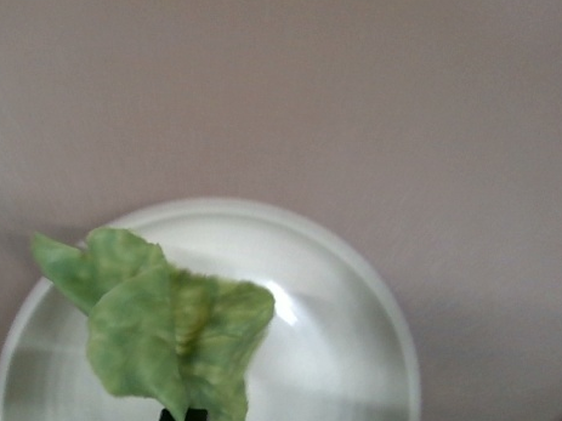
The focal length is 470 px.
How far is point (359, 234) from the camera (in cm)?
25.2
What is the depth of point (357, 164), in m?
0.25
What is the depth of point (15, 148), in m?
0.23
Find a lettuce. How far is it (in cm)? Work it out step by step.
Location: (176, 334)
Edges: (112, 393), (167, 262)
Size in the image = √((167 − 112)² + (393 − 262)²) = 142 px
Physical size ≈ 5.8 cm
Depth = focal length × physical size ÷ size in the image = 470 × 5.8 ÷ 142 = 19.2 cm
